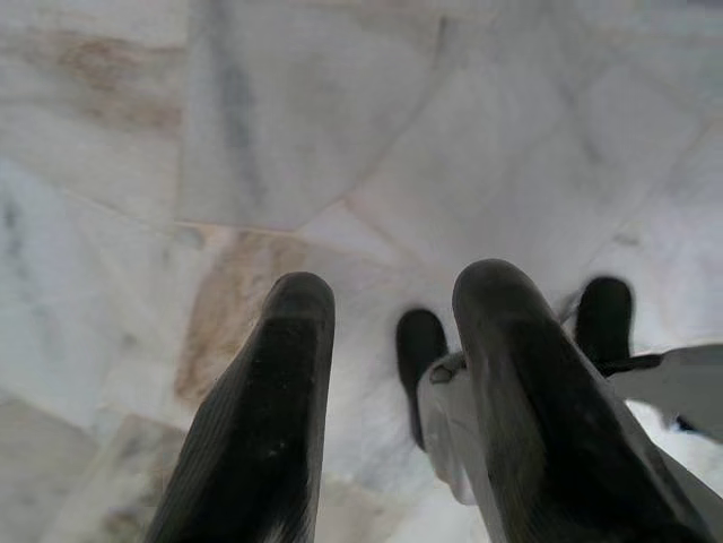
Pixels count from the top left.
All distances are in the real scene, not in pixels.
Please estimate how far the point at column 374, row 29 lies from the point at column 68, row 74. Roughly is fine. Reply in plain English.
About 43 centimetres, straight-line.
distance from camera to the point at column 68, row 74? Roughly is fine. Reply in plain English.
Maybe 64 centimetres.
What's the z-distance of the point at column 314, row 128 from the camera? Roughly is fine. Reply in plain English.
Maybe 63 centimetres.
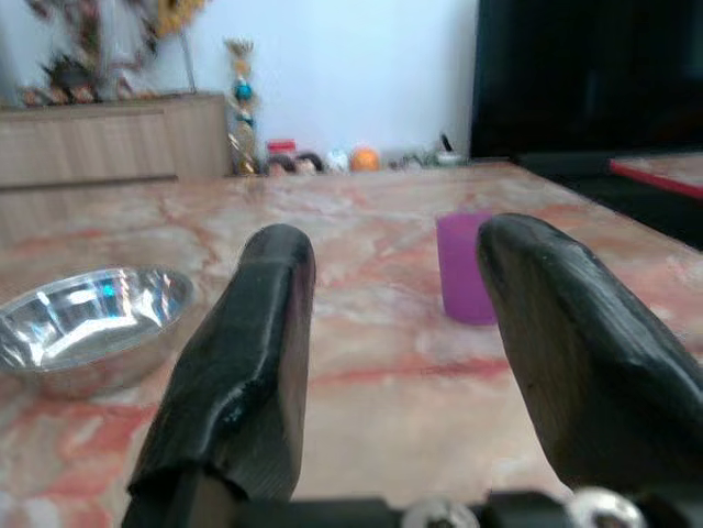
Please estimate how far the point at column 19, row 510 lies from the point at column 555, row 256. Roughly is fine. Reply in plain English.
About 29 centimetres, straight-line.
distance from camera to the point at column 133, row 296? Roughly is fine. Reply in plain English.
Maybe 38 centimetres.
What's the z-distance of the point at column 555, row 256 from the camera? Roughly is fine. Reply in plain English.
Maybe 7 centimetres.
